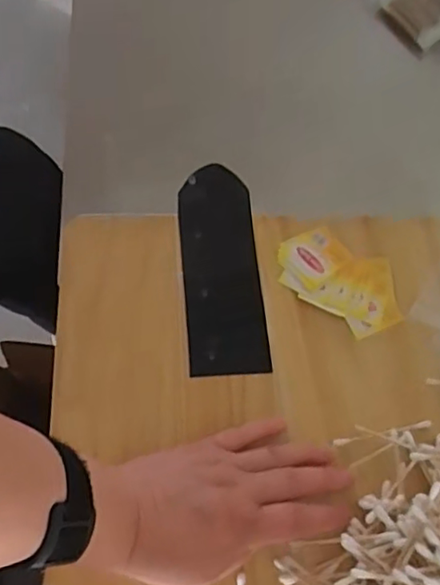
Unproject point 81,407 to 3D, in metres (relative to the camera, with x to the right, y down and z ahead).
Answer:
(-0.099, 0.082, 0.419)

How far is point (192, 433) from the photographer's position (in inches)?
16.56

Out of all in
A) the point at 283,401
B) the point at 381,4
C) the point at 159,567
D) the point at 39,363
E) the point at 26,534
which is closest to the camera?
the point at 26,534

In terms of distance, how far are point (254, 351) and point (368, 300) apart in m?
0.10

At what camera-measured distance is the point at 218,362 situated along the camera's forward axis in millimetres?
442

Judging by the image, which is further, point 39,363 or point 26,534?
point 39,363

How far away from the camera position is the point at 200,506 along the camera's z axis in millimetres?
367

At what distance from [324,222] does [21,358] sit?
30.4 cm

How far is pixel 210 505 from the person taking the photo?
1.202ft

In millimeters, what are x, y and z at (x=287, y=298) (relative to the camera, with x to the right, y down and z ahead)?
(53, 5, 464)

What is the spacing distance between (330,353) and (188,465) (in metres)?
0.14

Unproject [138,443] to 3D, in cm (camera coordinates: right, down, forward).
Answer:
(-5.7, 10.5, 41.2)

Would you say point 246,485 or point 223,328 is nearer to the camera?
point 246,485

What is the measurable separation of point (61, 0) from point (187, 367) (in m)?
1.02

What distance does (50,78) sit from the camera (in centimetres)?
104.3

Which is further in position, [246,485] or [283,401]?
[283,401]

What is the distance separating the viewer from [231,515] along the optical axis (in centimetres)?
35.9

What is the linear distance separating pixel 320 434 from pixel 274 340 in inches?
2.97

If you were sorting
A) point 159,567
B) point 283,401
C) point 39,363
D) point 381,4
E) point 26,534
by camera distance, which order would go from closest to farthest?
point 26,534 < point 159,567 < point 283,401 < point 39,363 < point 381,4

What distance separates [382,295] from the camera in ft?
1.53

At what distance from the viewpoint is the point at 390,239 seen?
48.9 centimetres

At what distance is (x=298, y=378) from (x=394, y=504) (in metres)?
0.10

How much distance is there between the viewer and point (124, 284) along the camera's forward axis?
17.86 inches
